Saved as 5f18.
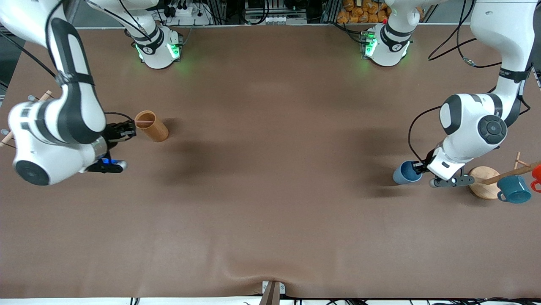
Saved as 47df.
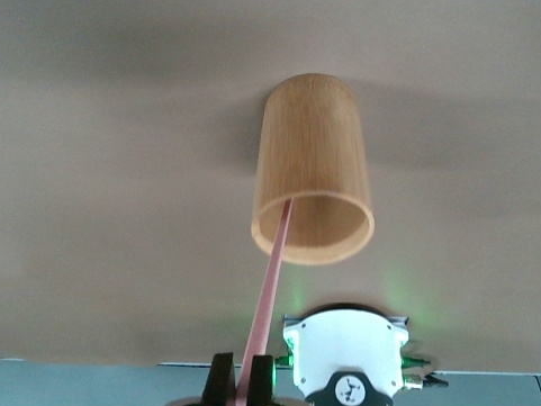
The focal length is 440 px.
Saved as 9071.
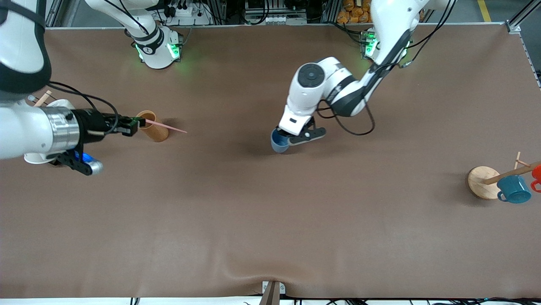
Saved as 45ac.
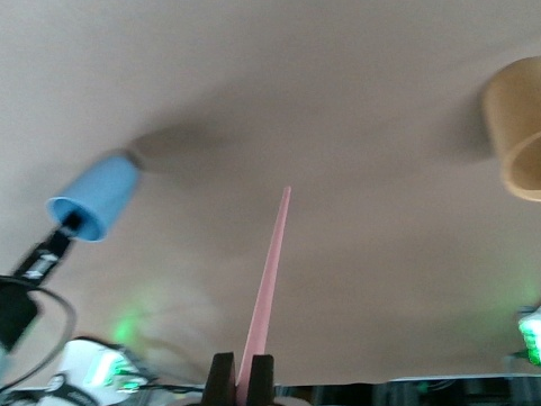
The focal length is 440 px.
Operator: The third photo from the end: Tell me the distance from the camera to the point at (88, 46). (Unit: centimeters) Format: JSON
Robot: {"estimate_cm": 33.7}
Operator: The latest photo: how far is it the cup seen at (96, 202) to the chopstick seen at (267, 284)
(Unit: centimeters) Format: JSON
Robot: {"estimate_cm": 37.5}
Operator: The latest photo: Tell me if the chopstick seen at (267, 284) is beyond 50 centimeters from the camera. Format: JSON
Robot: {"estimate": false}
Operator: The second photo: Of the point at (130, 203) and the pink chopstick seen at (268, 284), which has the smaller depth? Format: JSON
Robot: {"estimate": "pink chopstick seen at (268, 284)"}
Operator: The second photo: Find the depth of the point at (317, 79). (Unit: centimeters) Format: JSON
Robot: {"estimate_cm": 34.0}
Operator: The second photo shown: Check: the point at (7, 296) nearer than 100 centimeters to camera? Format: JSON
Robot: {"estimate": true}
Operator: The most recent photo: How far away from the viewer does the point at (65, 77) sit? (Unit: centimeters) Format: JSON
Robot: {"estimate_cm": 55.8}
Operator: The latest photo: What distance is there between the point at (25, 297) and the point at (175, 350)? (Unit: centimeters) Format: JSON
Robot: {"estimate_cm": 57.7}
